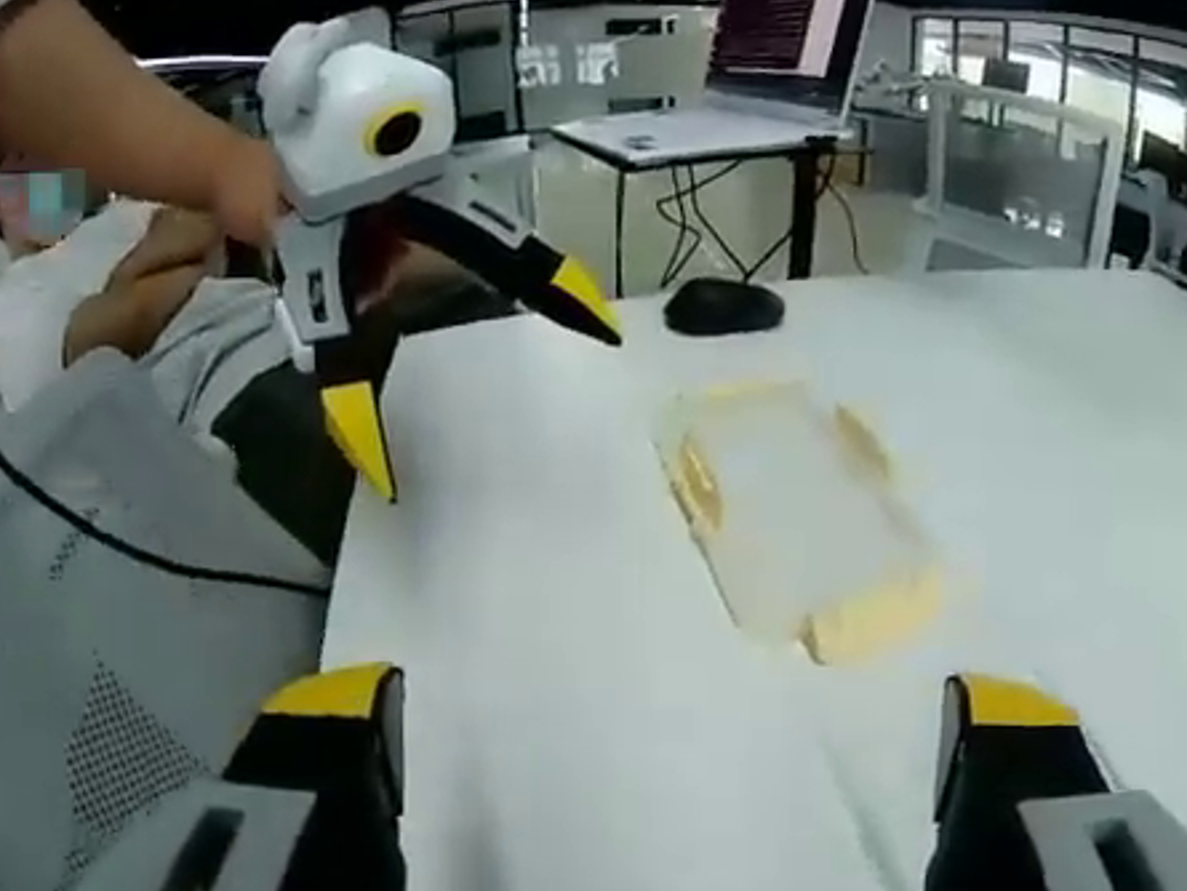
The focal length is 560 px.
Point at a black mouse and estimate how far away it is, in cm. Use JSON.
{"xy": [708, 308], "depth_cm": 45.6}
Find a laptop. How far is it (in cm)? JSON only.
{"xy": [793, 17], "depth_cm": 57.2}
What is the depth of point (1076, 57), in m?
3.334
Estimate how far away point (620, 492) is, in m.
0.306
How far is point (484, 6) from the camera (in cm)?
408.4
